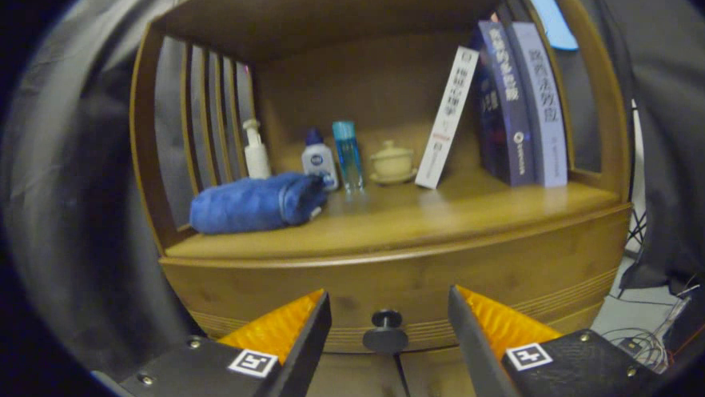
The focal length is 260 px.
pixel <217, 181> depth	0.396 m.
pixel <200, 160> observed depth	0.366 m.
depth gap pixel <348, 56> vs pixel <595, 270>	0.321 m.
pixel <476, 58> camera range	0.298 m.
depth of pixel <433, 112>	0.503 m.
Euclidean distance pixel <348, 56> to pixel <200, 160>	0.386 m.
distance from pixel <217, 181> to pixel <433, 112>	0.444 m.
